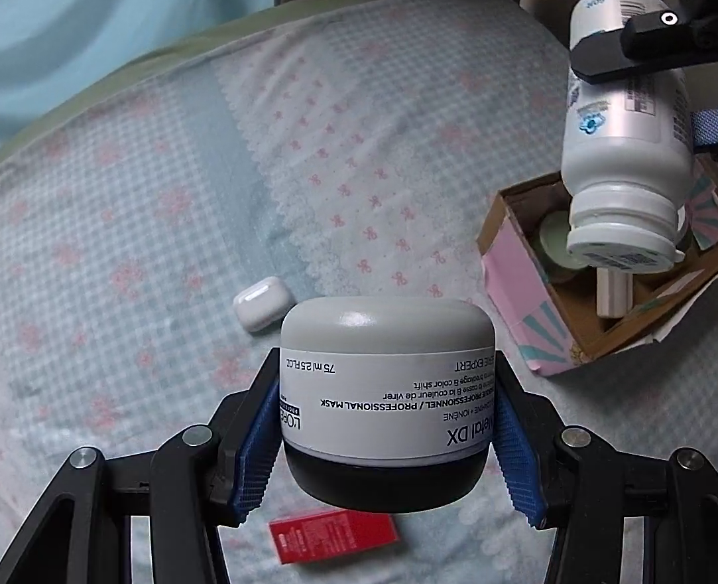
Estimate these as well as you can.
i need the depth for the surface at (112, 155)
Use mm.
Looks like 483 mm.
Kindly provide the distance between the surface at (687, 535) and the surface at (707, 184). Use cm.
53.3 cm
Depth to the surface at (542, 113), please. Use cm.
The camera is 50.6 cm from the surface at (542, 113).
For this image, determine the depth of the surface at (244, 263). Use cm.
The surface at (244, 263) sits about 43.4 cm away.
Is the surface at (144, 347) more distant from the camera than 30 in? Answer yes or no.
No
